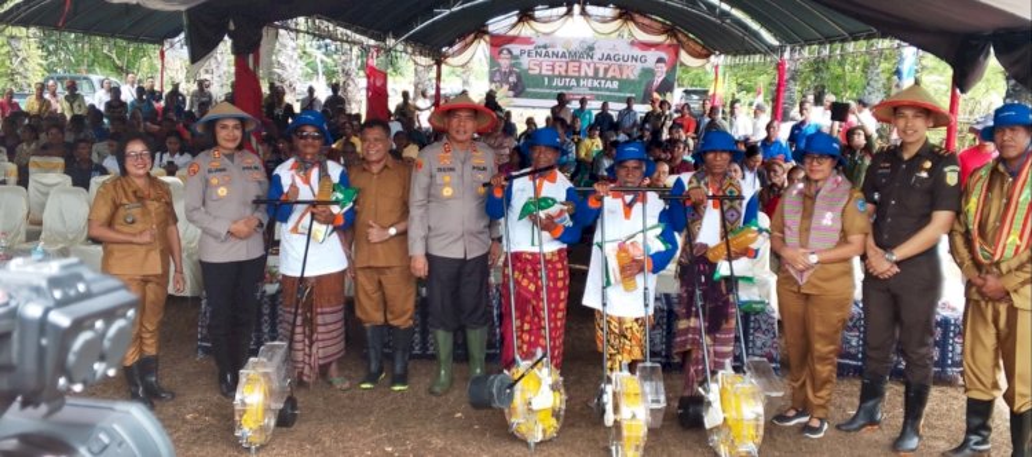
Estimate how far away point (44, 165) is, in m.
8.359
